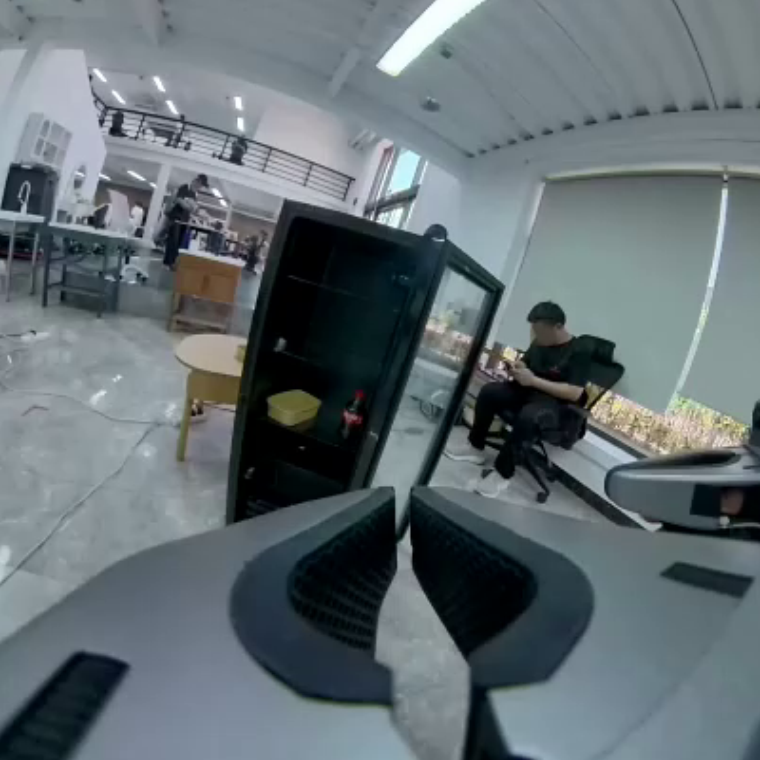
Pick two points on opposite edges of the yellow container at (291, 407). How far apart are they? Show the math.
True size ~ 14.5 cm
Edge pixels: (268, 408), (318, 408)
Size in the image = 318 - 268 = 50 px
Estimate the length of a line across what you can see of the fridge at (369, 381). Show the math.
True size ~ 61.1 cm
Edge pixels: (246, 360), (461, 397)
Size in the image = sqrt((461 - 246)**2 + (397 - 360)**2) = 218 px
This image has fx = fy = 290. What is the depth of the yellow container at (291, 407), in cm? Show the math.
Depth = focal length * true size / size in the image = 290 * 14.5 / 50 = 84.1 cm
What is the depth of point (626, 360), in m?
1.713
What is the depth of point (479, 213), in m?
2.972
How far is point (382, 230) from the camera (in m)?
0.589
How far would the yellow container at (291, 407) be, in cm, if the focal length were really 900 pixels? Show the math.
Depth = focal length * true size / size in the image = 900 * 14.5 / 50 = 261.0 cm
